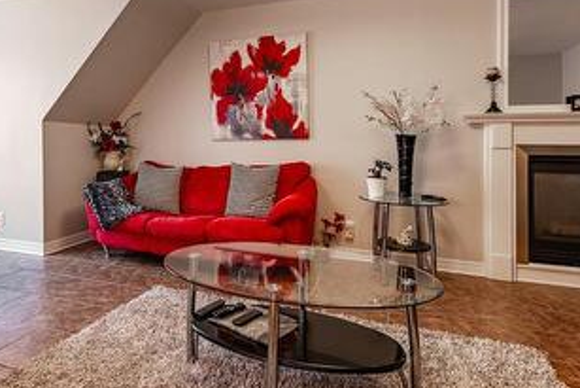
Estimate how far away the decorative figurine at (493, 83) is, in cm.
327.2
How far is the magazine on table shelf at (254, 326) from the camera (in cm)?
179.8
